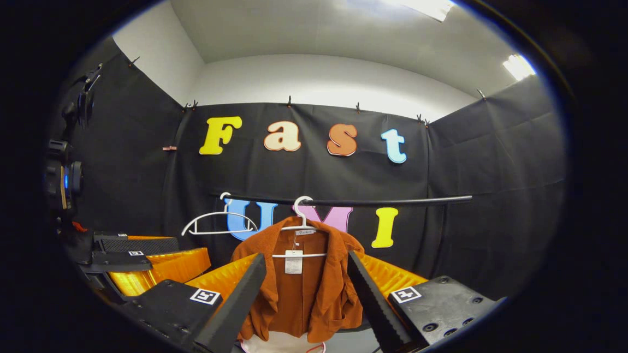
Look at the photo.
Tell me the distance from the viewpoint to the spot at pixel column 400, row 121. 115.9 centimetres
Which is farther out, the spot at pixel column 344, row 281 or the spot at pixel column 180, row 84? The spot at pixel column 180, row 84
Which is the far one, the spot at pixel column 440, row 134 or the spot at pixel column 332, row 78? The spot at pixel column 332, row 78
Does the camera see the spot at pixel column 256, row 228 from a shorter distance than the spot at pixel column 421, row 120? Yes
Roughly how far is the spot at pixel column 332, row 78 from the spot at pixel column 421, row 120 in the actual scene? 105.7 centimetres
